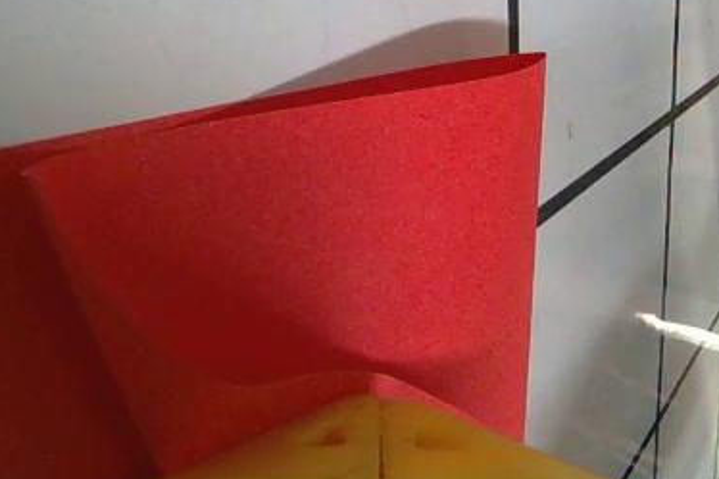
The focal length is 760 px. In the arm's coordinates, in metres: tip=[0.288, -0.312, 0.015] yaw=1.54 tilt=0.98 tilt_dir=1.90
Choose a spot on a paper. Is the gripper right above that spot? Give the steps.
Paper: pixel (304, 235)
Where the gripper would land: (326, 422)
Error right in the picture ≈ -0.010 m
Error up in the picture ≈ 0.028 m
Picture right, in the arm's axes = (cos(yaw), sin(yaw)) = (cos(1.54), sin(1.54)) = (0.031, 1.000)
Picture up, in the arm's axes = (-sin(yaw), cos(yaw)) = (-1.000, 0.031)
Move = error right × picture right + error up × picture up = -0.010 × (0.031, 1.000) + 0.028 × (-1.000, 0.031) = (-0.028, -0.009) m
New position = tip + move = (0.288, -0.312) + (-0.028, -0.009) = (0.260, -0.321) m
Length of the move = √((-0.028)² + (-0.009)²) = 0.029 m
Lined up (within 0.02 m)? 0.029 ≥ 0.02, so no
